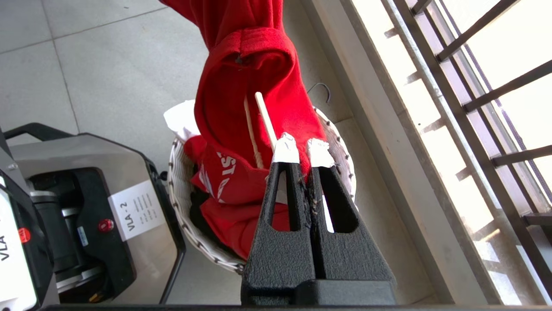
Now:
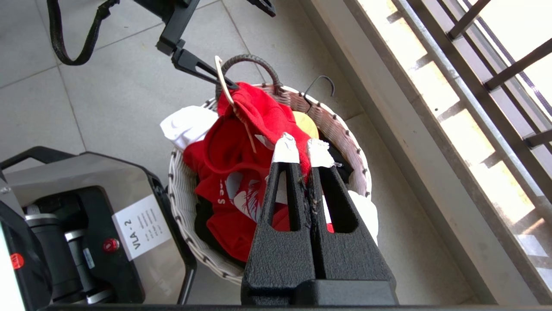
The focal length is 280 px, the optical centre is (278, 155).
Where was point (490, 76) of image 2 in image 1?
[469, 99]
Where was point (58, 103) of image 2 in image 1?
[51, 78]
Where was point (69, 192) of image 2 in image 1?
[65, 171]
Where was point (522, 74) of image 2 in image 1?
[497, 100]
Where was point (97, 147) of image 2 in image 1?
[90, 127]
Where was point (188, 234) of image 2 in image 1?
[184, 220]
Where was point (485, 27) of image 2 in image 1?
[470, 54]
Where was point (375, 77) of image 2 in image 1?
[367, 86]
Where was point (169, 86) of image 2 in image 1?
[167, 73]
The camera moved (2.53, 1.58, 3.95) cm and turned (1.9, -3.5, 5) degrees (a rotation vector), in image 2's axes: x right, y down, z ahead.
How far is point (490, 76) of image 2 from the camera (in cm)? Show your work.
Match in image 1: (469, 99)
Lens distortion: small
Without the rotation = (469, 99) rotated by (-1.9, 3.5, -5) degrees = (488, 89)
Shift in y = 89 - 76 = 13 px
Pixels from centre = 89 - 155 = -66 px
Depth = (focal length * move down - pixels from centre * move ahead) / shift = (280 * 1.58 - (-66) * 3.95) / 13 = (442.4 - (-260.7)) / 13 = 703.1 / 13 = 54.1 cm
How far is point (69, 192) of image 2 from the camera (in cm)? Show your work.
Match in image 1: (65, 171)
Lens distortion: small
Without the rotation = (65, 171) rotated by (-1.9, 3.5, -5) degrees = (93, 197)
Shift in x = 93 - 69 = 24 px
Pixels from centre = 93 - 278 = -185 px
Depth = (focal length * move right - pixels from centre * move ahead) / shift = (280 * 2.53 - (-185) * 3.95) / 24 = (708.4 - (-730.75)) / 24 = 1439.15 / 24 = 60.0 cm
